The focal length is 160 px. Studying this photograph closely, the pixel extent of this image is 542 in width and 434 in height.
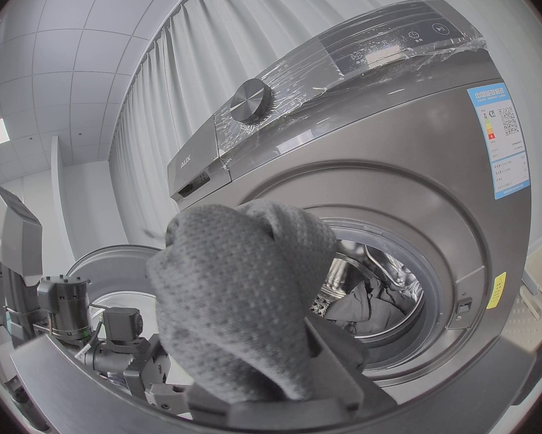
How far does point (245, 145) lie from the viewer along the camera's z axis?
0.207 m

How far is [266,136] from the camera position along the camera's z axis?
7.44 inches

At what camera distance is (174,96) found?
39.58 inches

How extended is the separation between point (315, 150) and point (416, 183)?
11.1 centimetres

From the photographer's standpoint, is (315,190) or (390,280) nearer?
(315,190)

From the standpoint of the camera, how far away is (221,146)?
227 mm

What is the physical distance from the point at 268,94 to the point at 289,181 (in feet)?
0.365

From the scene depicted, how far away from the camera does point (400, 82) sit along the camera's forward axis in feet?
0.324

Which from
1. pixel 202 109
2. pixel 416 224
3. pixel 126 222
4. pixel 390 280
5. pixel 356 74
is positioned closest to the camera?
pixel 356 74

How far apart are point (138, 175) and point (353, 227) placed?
96.16 inches

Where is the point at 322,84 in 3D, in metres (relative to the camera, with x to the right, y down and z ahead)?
(0.054, -0.135, 0.133)

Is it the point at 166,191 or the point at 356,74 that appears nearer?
the point at 356,74

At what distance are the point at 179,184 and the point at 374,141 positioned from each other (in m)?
0.351

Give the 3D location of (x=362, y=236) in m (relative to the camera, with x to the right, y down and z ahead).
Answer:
(0.104, 0.024, 0.173)

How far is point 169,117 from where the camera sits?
43.06 inches

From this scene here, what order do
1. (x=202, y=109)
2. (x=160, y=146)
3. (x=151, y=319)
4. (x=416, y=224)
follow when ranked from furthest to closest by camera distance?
(x=160, y=146)
(x=202, y=109)
(x=151, y=319)
(x=416, y=224)

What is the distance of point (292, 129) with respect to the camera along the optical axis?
172 millimetres

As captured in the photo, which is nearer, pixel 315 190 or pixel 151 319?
pixel 315 190

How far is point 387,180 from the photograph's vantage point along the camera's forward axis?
14.4 centimetres

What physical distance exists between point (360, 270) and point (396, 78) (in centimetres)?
51.2

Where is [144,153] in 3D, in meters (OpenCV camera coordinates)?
(-1.430, -0.704, 1.484)

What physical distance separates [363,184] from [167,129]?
156.4 cm

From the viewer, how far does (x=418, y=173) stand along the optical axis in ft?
0.401
